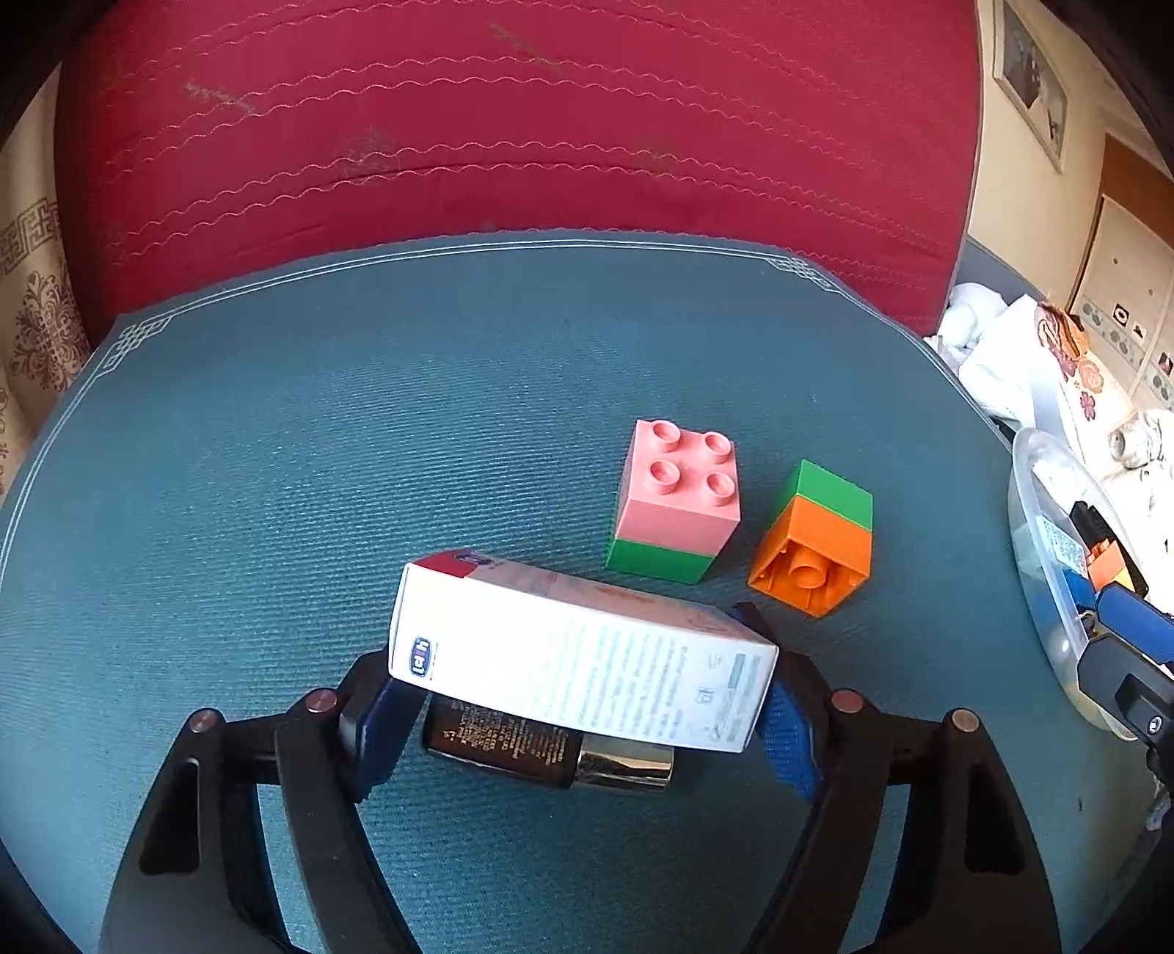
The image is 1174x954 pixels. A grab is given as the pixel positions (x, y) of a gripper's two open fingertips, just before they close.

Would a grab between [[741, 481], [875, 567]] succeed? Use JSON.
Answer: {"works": true}

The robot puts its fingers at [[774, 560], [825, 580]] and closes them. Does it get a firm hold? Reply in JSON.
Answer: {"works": false, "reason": "too_narrow"}

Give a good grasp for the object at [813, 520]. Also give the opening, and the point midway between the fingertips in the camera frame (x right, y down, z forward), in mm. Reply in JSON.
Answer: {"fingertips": [[735, 547], [858, 591]], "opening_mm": 52, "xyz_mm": [77, 28, 143]}

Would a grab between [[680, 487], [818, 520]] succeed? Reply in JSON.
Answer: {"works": false, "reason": "finger_hits_object"}

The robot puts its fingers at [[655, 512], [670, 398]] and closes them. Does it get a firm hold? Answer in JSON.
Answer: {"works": false, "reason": "finger_hits_object"}

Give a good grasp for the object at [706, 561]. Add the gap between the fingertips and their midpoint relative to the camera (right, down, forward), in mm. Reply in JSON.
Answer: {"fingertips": [[582, 509], [739, 536]], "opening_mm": 53, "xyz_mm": [27, 11, 144]}

